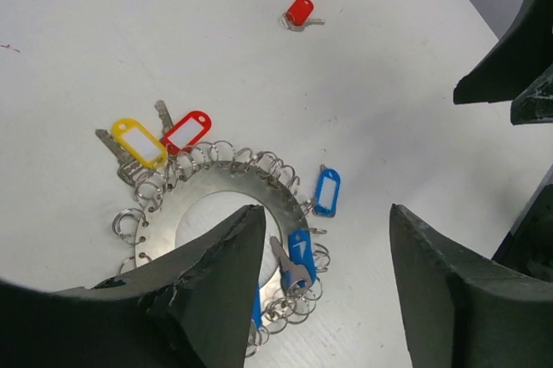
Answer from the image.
If a zoomed-in crop is centered on the blue key at x=328, y=182 and I want it on the red tag at x=192, y=127 instead, which way do I slide the crop, left or right?
left
If the gripper moved right, as seen from its wrist camera, would that carry it toward the red tag at x=192, y=127?
no
